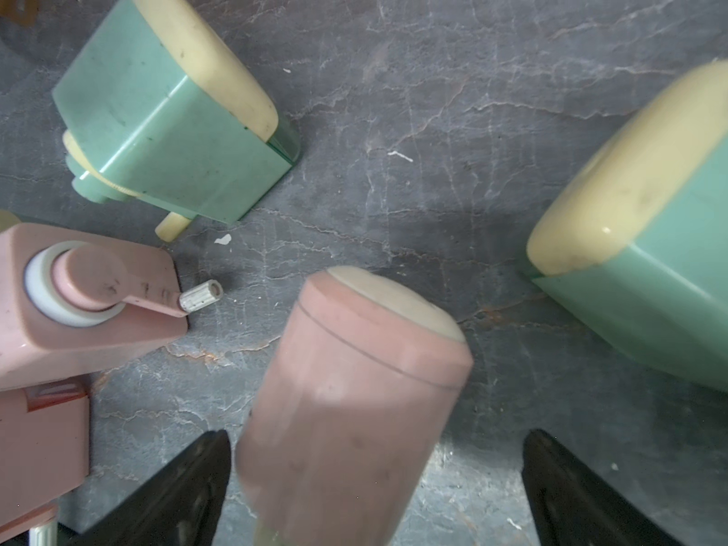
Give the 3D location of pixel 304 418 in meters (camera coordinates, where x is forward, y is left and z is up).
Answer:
(0.078, 0.015, -0.035)

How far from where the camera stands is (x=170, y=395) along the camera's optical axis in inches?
7.57

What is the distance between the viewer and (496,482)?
140 mm

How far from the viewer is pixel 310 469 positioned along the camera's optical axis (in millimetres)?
77

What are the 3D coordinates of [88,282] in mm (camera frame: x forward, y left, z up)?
(132, 115, -4)

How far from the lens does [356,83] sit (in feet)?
0.579

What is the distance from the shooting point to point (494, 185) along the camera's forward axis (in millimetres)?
151

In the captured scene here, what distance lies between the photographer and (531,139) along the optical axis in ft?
0.486

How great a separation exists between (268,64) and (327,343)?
0.617 feet

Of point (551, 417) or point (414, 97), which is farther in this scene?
point (414, 97)

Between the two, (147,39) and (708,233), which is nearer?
(708,233)

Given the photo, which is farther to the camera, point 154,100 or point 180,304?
point 180,304

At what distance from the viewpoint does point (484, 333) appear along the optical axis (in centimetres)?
14.7

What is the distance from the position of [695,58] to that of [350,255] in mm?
181

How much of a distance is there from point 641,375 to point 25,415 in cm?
31.3

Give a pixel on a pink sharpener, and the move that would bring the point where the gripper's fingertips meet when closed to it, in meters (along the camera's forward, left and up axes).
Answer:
(353, 392), offset (-0.020, 0.007, 0.023)

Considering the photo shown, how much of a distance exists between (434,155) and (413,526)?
174 millimetres

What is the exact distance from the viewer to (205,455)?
0.277 feet
